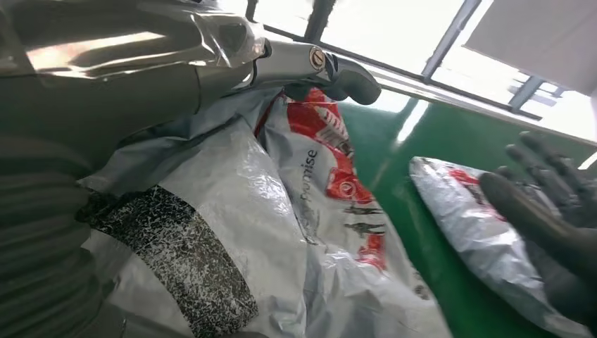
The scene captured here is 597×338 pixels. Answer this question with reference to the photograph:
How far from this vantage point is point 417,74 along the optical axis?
9.663 feet

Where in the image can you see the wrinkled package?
[281, 211]

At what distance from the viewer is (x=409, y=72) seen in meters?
2.934
